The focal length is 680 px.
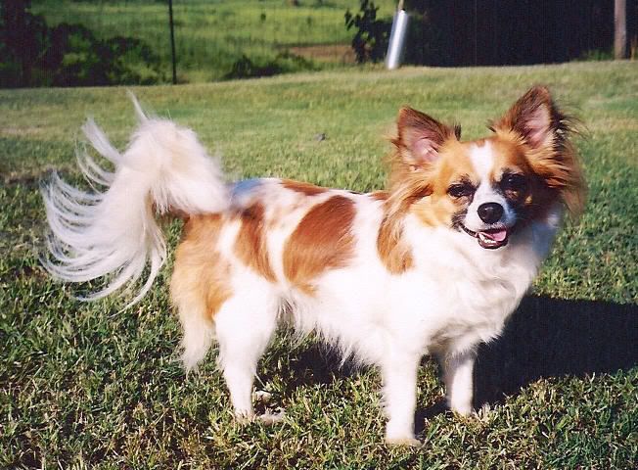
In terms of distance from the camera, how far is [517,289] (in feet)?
8.73

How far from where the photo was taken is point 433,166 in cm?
267

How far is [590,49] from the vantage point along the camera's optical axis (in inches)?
303

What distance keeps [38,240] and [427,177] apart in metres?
3.20

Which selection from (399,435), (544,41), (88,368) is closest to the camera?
(399,435)

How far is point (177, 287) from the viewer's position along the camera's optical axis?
9.75 ft

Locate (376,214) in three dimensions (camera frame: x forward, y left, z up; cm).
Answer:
(280, -23, 8)

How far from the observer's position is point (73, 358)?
334cm

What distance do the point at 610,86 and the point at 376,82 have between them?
276cm

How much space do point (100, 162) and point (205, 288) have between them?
4.69m

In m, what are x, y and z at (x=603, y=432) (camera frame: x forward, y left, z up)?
(2.83, -1.18, -0.82)

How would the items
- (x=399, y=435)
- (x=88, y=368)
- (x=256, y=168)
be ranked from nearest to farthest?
(x=399, y=435), (x=88, y=368), (x=256, y=168)

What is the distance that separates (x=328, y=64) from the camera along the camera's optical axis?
8.77 meters

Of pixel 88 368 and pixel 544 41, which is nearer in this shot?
pixel 88 368

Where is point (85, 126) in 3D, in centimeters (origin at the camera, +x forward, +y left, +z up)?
(287, 98, 45)

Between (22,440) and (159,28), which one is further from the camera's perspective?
(159,28)

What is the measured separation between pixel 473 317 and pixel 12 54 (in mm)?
8228

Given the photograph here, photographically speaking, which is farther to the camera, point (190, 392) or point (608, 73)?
point (608, 73)

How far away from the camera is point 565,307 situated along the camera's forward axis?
12.9ft

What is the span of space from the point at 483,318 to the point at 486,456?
55 centimetres

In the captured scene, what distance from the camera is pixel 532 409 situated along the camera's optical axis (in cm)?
299

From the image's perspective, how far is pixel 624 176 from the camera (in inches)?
244

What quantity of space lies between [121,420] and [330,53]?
22.0ft
